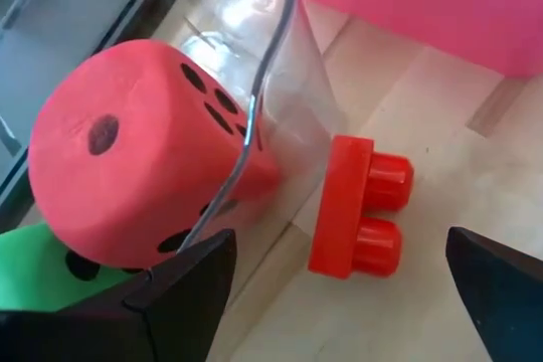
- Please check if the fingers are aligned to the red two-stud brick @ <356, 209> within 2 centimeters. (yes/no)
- yes
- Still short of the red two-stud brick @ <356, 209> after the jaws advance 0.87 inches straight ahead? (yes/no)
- yes
